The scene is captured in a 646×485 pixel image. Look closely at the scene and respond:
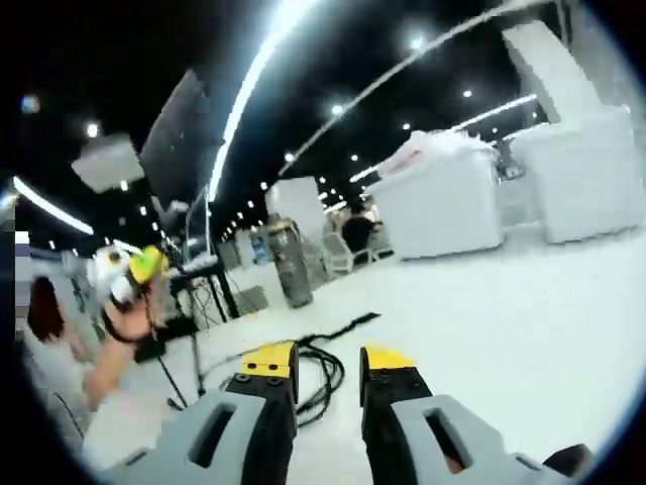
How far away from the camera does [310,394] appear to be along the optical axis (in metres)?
0.17

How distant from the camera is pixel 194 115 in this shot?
488 millimetres

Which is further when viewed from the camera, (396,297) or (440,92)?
(440,92)

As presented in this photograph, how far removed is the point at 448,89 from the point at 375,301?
159.10 inches

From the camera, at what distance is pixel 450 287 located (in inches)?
13.39

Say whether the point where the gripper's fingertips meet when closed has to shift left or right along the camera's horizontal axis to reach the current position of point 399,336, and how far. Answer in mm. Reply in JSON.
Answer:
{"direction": "right", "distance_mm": 71}

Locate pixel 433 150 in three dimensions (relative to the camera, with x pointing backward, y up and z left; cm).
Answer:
(-47.9, 24.4, -26.0)

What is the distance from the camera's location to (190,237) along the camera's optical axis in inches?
28.80

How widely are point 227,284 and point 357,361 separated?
2.296ft

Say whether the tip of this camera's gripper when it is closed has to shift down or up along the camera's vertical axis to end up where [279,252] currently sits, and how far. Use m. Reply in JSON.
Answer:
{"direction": "up", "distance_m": 0.035}

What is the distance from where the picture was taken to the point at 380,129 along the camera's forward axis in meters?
3.88

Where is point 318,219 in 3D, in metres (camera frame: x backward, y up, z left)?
(-5.098, 0.563, 0.374)

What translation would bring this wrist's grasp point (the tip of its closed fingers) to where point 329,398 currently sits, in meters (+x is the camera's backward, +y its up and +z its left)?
(-0.029, -0.085, 0.015)

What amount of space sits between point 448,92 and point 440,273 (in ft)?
13.01

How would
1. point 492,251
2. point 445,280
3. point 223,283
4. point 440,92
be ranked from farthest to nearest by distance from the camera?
1. point 440,92
2. point 223,283
3. point 492,251
4. point 445,280

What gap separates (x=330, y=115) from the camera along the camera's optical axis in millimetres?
3105

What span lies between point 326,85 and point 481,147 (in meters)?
2.84

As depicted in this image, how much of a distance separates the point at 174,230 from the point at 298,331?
58.41 inches

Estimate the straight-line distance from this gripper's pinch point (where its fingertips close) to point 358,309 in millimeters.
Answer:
269

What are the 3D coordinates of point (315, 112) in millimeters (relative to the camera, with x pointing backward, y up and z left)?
(-2961, 2090, 299)

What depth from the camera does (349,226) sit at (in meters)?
2.88

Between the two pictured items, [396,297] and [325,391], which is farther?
[396,297]

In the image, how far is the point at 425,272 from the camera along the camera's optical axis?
1.599ft

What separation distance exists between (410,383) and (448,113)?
15.998 ft

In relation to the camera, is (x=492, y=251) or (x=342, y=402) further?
(x=492, y=251)

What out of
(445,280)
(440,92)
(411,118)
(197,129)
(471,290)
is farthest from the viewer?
(411,118)

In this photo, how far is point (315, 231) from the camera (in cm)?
495.0
